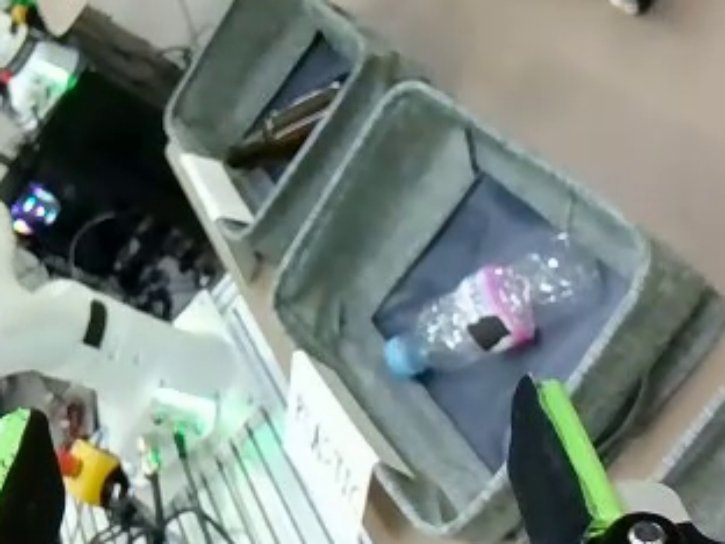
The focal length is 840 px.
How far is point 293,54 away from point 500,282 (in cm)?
47.7

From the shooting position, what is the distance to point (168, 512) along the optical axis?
3.264ft

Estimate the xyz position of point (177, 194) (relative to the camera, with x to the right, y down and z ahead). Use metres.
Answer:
(-0.521, -0.220, 2.355)

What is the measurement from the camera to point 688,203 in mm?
563

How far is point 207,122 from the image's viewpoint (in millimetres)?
968

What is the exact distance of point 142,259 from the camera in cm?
256.2

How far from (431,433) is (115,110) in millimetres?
1618

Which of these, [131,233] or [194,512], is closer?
[194,512]

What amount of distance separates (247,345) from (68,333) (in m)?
0.222

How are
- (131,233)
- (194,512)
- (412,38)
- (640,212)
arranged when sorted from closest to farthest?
1. (640,212)
2. (412,38)
3. (194,512)
4. (131,233)

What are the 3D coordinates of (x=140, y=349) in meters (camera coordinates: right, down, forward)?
(-0.261, 0.094, 0.980)

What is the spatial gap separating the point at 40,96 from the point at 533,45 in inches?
60.08

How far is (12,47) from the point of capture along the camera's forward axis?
6.379 feet

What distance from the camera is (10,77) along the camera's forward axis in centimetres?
197.3

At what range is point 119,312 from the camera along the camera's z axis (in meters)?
0.985

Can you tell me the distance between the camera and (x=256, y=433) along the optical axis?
3.183 feet

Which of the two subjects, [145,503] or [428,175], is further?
[145,503]

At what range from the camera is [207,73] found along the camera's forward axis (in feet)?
3.088

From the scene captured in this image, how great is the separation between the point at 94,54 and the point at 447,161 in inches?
62.47

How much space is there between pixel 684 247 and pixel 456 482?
225 mm

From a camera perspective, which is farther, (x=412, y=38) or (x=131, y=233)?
(x=131, y=233)

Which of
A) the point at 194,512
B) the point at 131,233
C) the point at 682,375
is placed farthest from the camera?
the point at 131,233

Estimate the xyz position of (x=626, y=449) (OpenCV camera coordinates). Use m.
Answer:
(0.171, 0.114, 0.522)
